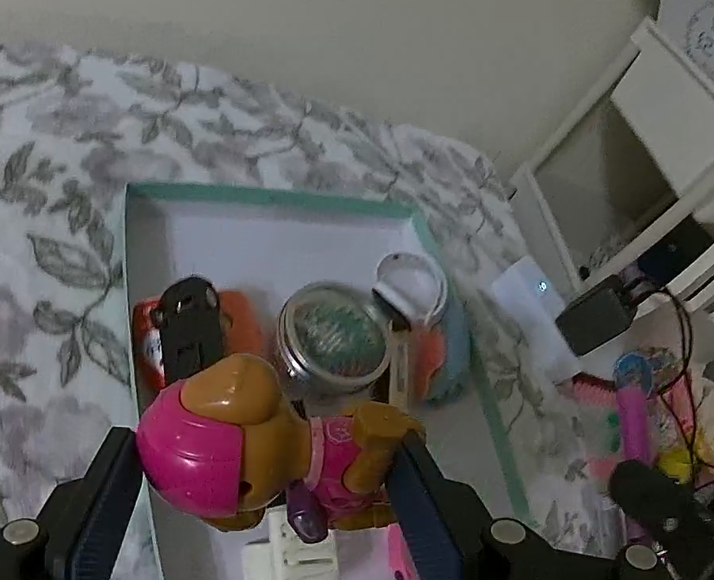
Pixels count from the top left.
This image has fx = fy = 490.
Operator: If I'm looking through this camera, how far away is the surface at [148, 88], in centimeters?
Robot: Approximately 36.7 centimeters
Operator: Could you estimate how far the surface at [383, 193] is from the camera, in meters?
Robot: Approximately 0.433 meters
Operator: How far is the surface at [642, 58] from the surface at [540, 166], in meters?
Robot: Approximately 0.225 meters
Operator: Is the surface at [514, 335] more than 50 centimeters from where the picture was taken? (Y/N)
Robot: N
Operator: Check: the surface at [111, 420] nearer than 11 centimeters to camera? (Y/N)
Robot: N
